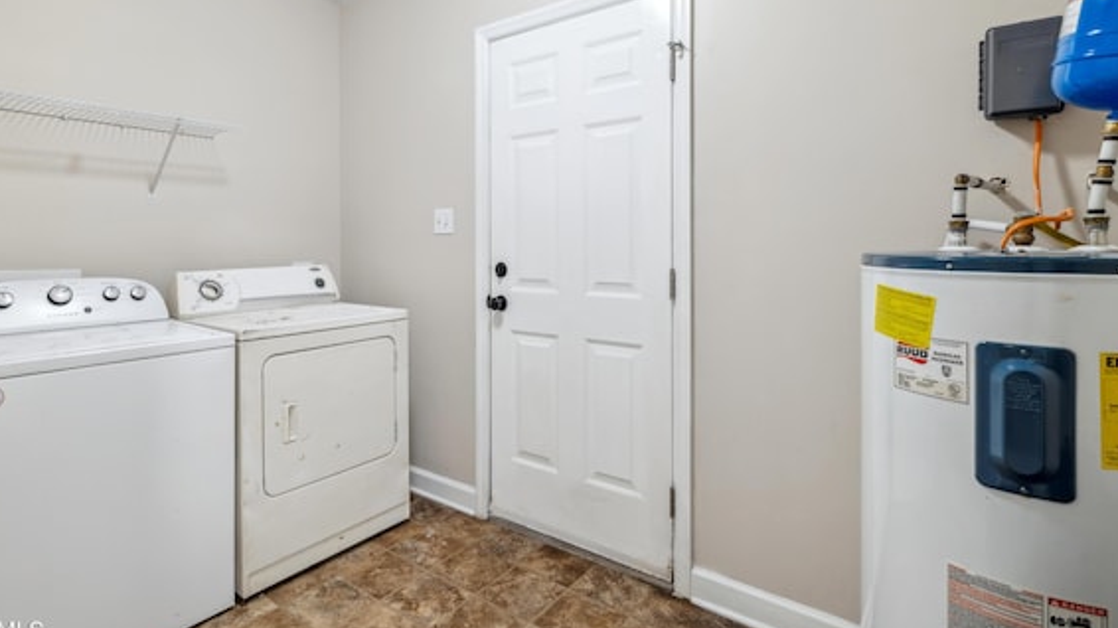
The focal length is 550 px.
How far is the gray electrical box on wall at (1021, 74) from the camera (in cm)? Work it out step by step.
Edge pixels: (1021, 21), (1021, 118)
Actual size: about 22.4 cm
Size in the image = 118 - 21 = 97 px
Distance from the camera = focal length * actual size / size in the image = 550 * 22.4 / 97 = 127.0 cm
